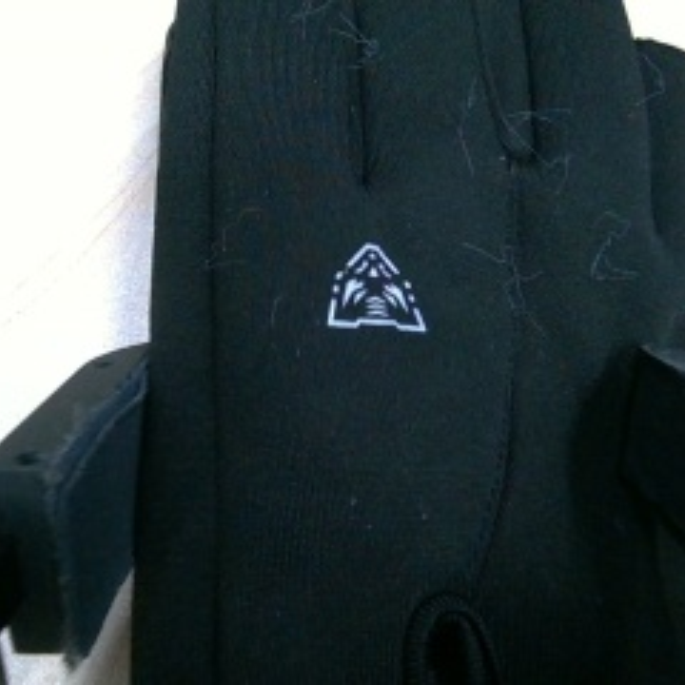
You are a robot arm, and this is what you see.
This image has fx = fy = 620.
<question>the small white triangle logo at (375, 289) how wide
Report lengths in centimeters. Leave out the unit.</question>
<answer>1.2</answer>
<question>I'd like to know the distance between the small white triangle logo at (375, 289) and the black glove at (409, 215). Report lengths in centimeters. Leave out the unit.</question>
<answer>1.3</answer>
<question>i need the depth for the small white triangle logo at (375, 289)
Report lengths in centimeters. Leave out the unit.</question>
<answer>9.1</answer>
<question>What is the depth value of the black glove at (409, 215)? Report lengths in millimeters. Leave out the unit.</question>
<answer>95</answer>
